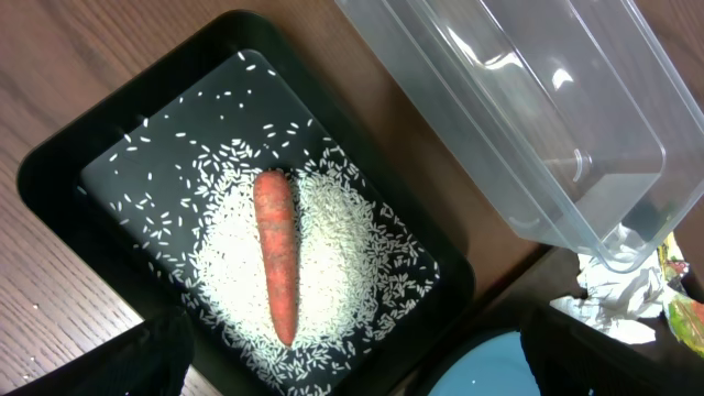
From fingertips to the white tissue, what's the distance? Reply in plain English. Answer: It's 357 millimeters.
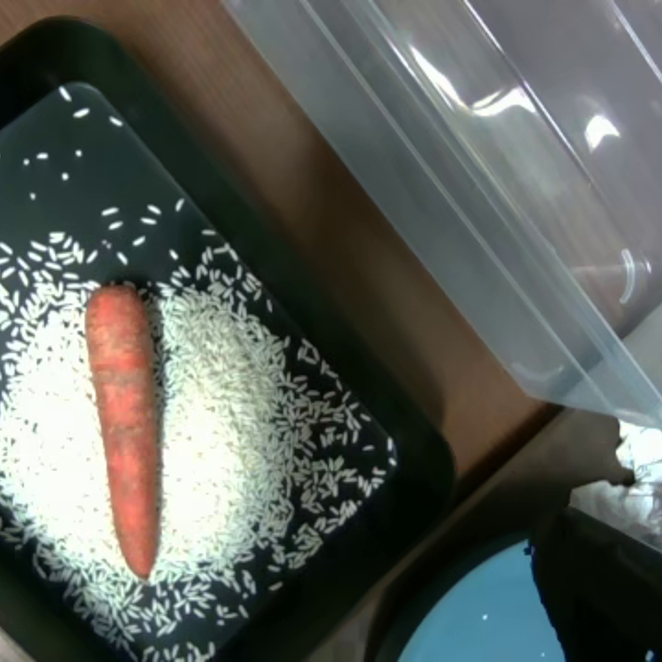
From fingertips to the carrot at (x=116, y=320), what's the distance? Reply in plain English. Answer: It's 172 millimeters.
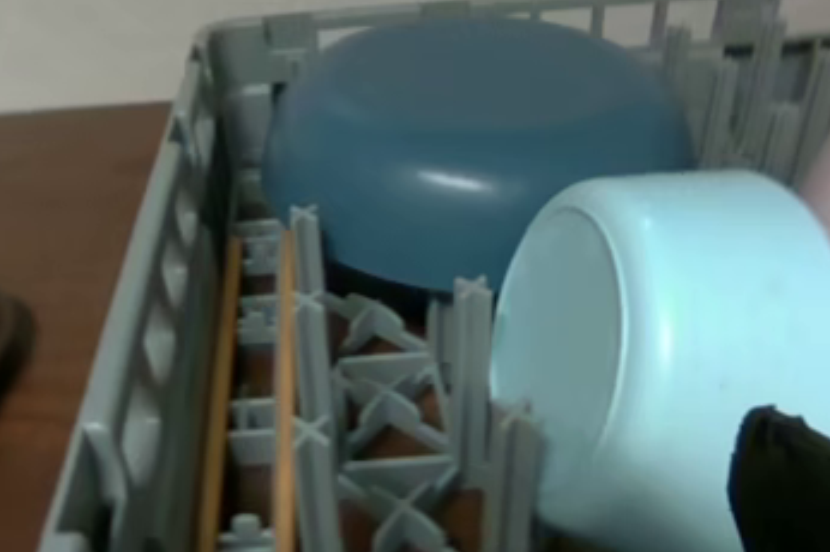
From fingertips to the dark-blue bowl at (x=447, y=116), what's the distance? Reply in plain English. Answer: It's 234 millimeters.
